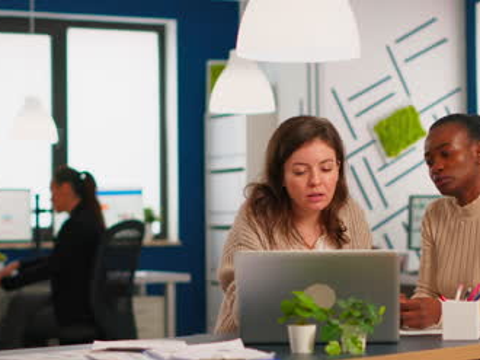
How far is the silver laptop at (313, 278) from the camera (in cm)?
226.4
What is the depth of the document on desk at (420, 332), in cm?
261.2
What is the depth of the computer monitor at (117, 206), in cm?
786.7
